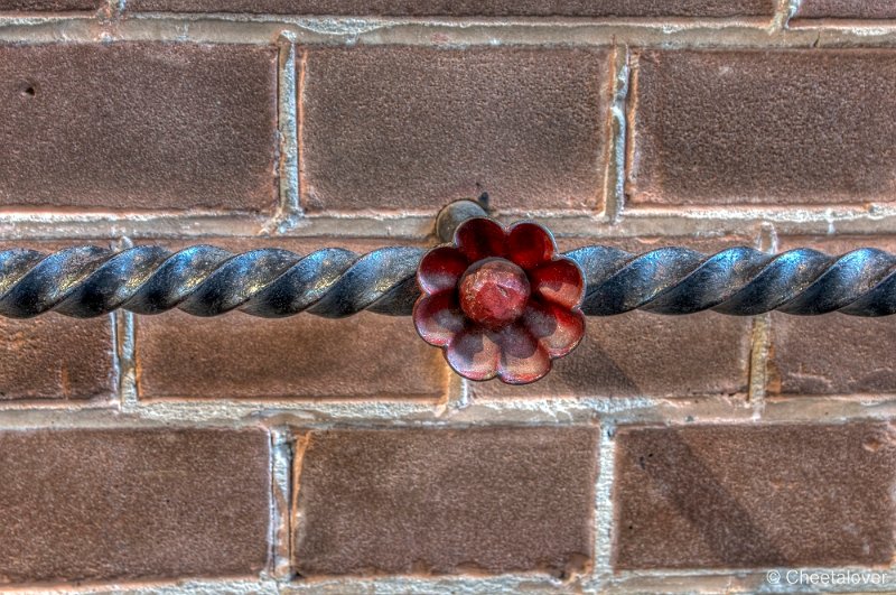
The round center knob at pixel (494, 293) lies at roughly 0.268 m from the camera.
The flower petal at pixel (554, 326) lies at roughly 0.279 m from the camera.
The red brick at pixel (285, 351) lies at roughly 0.364 m from the camera.
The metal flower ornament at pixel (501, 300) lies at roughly 0.268 m from the camera.
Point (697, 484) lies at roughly 0.379 m from the camera.
